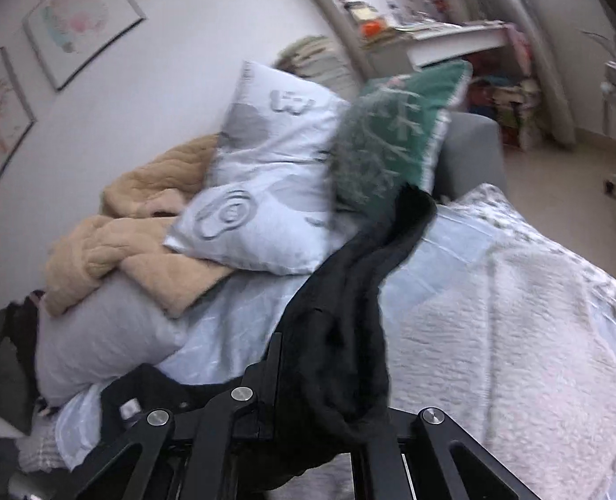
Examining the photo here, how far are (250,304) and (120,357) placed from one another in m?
0.394

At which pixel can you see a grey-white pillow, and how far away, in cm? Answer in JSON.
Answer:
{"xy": [267, 171], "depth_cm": 65.2}

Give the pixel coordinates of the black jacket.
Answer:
(351, 295)

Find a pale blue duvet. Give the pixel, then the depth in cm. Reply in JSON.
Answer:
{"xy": [249, 313], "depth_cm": 52.9}

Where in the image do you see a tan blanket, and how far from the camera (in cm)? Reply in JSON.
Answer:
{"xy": [133, 242], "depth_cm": 55.5}

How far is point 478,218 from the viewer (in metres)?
0.412

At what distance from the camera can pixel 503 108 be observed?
1.191 m

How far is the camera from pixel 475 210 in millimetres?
429

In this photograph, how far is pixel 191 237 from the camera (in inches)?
22.67

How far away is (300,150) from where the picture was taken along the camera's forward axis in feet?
2.289

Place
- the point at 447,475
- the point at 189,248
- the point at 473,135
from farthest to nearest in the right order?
the point at 189,248
the point at 473,135
the point at 447,475

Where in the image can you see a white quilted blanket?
(515, 336)

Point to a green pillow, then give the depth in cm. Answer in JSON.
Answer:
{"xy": [396, 135], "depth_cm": 44.3}

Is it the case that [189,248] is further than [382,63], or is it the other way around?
[382,63]

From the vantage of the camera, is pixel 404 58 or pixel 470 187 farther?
pixel 404 58

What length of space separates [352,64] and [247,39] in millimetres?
418

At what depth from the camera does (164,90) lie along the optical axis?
75.5cm

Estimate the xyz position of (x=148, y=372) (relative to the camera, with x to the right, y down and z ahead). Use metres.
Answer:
(-0.333, 0.254, 0.463)

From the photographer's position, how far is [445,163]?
0.471 meters

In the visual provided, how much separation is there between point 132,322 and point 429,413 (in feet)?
2.169

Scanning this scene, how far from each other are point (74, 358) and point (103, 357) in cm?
15.3

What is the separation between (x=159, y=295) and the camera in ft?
1.758

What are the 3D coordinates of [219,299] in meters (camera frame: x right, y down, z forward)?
(-0.213, 0.119, 0.627)
